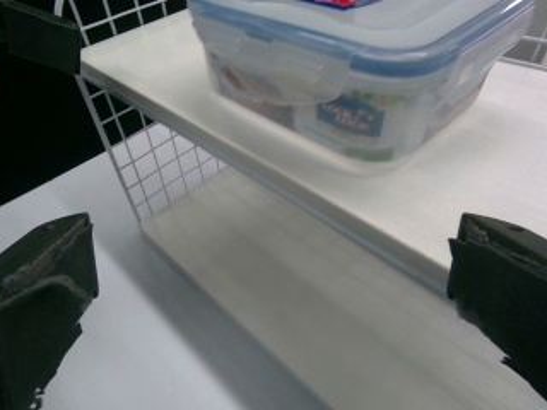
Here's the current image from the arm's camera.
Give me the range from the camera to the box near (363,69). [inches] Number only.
4.6
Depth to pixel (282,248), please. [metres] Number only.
0.364
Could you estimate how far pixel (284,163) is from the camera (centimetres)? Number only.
15.8
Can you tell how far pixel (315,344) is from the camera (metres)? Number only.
0.295
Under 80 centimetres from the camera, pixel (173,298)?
yes
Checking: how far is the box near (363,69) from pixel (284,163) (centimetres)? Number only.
5.3
